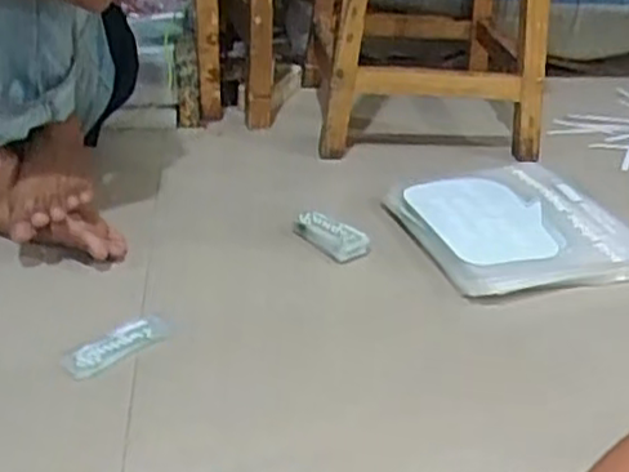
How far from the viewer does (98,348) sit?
0.79 meters

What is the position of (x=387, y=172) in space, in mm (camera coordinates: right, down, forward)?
(100, -88, 1142)

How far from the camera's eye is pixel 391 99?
1176 mm

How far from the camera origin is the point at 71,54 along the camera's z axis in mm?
928

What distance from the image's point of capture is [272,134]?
123.0cm

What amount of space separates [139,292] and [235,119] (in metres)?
0.44

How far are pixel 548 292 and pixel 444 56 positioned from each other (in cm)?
67.7

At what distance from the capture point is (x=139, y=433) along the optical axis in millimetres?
715

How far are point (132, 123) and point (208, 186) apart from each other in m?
0.18

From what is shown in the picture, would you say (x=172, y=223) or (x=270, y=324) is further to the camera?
(x=172, y=223)

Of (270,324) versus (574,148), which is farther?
(574,148)

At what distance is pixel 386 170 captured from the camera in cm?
114.9

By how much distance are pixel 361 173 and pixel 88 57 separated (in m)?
0.38

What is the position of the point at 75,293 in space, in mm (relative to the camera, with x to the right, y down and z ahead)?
(-249, 60, 871)

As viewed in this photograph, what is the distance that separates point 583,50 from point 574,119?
209 millimetres

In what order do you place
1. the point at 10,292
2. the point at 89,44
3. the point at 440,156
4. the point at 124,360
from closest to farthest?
the point at 124,360
the point at 10,292
the point at 89,44
the point at 440,156

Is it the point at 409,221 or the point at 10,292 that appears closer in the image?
the point at 10,292

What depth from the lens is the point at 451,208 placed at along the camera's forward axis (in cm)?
101.2

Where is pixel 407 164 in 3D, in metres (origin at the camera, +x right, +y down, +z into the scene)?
(0.132, -0.101, 1.174)

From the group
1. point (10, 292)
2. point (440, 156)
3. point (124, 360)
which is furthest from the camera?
point (440, 156)

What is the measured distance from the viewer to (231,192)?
3.641ft

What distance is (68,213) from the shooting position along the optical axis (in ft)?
2.95

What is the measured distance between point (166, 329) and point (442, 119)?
58.1cm
